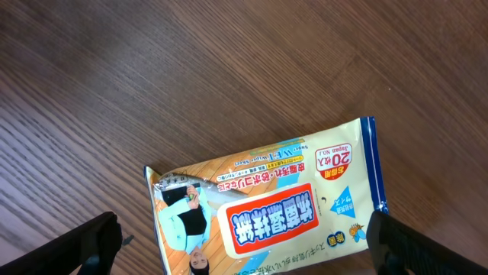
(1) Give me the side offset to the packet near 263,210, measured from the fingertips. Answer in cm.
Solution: right 1.7
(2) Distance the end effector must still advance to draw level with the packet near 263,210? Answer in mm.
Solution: 94
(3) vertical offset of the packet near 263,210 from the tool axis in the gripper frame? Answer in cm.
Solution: down 7.8
